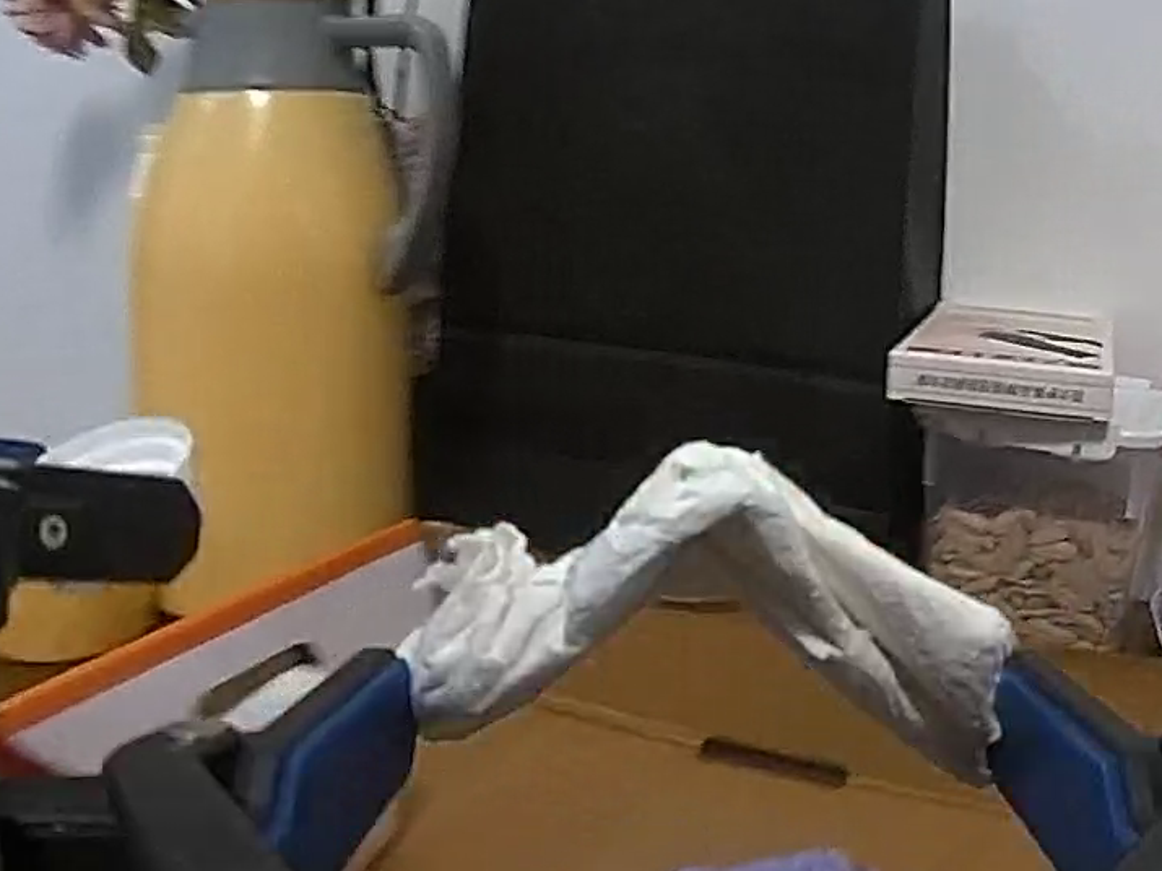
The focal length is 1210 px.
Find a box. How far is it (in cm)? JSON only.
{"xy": [1011, 361], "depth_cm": 50.2}
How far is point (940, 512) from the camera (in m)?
0.55
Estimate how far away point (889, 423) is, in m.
0.56
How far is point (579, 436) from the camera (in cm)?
62.5
